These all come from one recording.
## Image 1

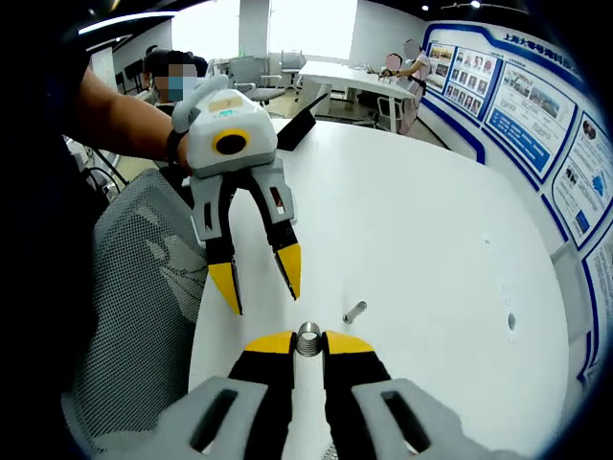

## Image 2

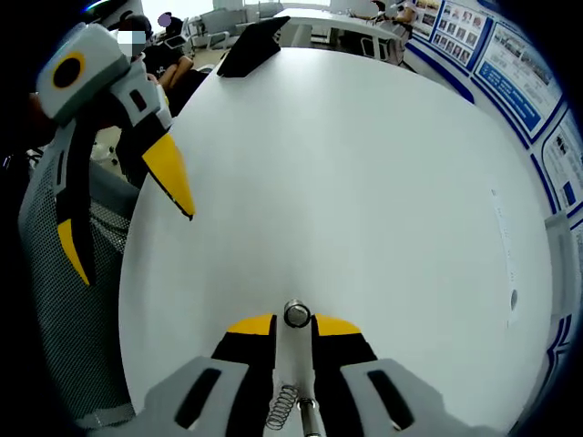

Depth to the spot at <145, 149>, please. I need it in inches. 3.0 in
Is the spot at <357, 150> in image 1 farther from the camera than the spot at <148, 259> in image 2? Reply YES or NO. YES
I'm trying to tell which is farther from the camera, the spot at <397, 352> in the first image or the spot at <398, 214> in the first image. the spot at <398, 214> in the first image
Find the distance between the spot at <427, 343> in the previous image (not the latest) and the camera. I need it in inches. 9.1 in
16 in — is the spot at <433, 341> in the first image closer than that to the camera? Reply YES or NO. YES
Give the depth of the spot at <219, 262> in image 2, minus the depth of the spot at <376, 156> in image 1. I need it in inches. -13.5 in
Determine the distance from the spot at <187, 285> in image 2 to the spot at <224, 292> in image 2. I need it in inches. 1.5 in
